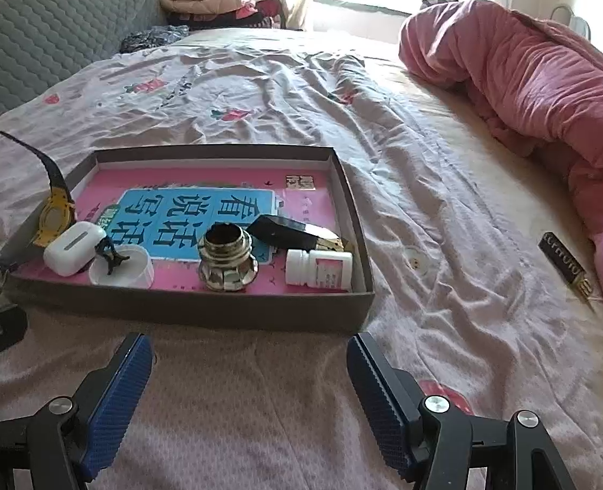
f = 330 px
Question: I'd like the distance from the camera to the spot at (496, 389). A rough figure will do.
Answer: 20 cm.

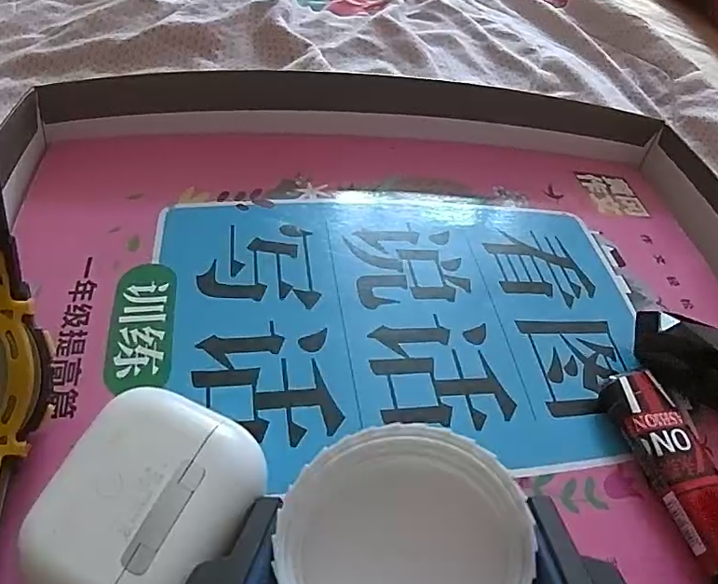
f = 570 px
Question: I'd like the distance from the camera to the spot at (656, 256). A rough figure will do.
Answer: 23 cm.

